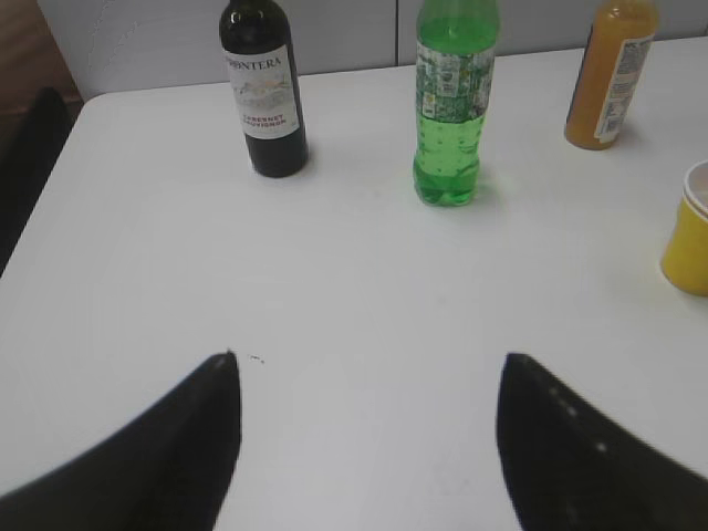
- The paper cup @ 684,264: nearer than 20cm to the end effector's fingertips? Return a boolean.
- False
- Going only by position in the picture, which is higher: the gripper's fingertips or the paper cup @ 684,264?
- The paper cup @ 684,264.
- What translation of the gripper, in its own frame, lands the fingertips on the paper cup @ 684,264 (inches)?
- Right by 9.3in / down by 3.1in / forward by 10.8in.
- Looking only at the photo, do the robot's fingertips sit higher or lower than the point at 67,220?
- Lower.
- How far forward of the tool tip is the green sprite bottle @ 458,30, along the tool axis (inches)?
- 11.5in.
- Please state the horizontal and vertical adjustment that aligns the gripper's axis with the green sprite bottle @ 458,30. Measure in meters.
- Right by 0.064m / up by 0.082m.
